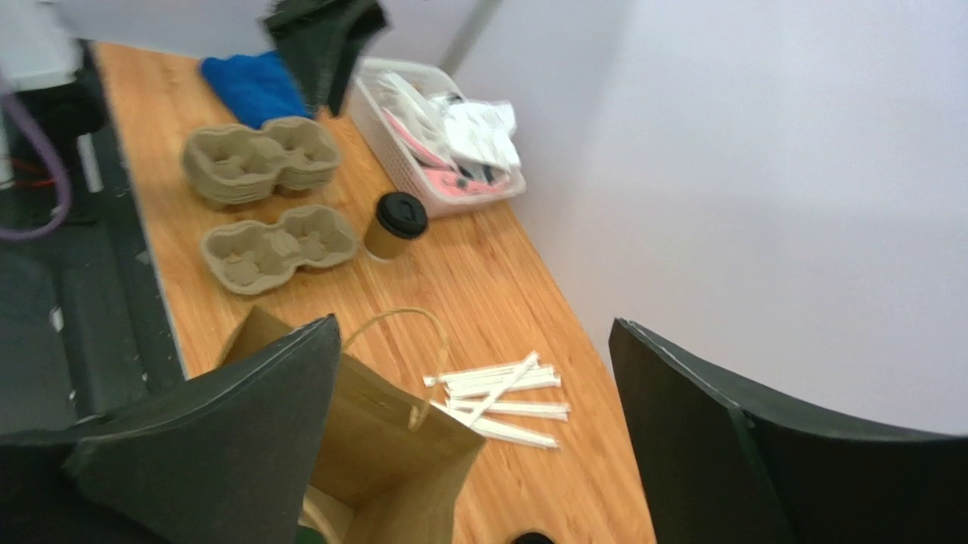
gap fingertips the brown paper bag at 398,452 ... 34 centimeters
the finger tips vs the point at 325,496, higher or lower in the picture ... higher
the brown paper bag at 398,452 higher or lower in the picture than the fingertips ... lower
